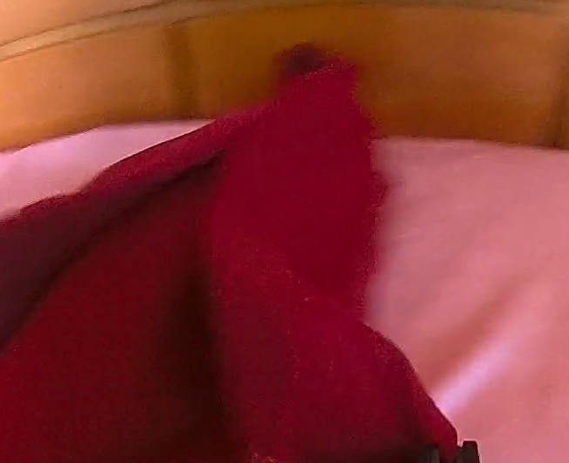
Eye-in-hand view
Of the point at <178, 94> and the point at <475, 55>, the more remote from the camera is the point at <178, 94>.
The camera sees the point at <288, 12> at a depth of 56 cm.
The point at <558, 383> sits 28 cm from the camera.
Relative to the camera, the point at <536, 62> sits at a depth of 53 cm.
The point at <484, 371> is at a depth of 30 cm.
